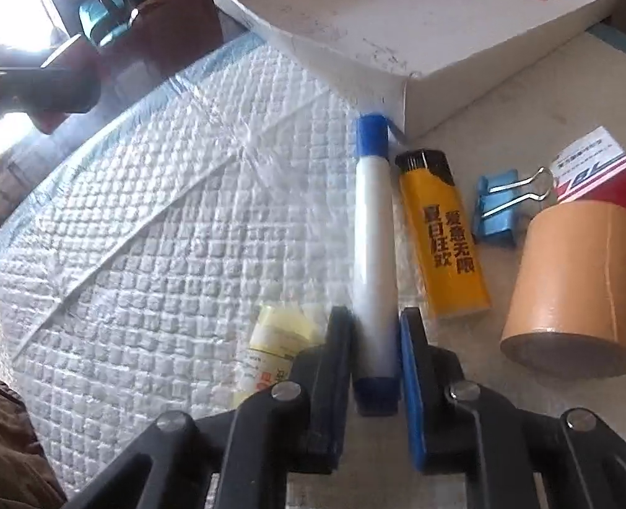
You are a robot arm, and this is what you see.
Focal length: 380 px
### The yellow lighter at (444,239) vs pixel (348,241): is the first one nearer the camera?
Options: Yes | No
Yes

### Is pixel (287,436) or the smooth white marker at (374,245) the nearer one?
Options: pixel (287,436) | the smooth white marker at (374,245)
pixel (287,436)

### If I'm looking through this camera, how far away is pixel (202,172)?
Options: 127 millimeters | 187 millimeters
187 millimeters

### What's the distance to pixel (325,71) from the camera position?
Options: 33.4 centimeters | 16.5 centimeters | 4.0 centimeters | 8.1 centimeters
16.5 centimeters

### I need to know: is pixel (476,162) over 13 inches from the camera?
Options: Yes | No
No

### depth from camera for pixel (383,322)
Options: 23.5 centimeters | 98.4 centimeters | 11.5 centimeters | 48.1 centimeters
11.5 centimeters

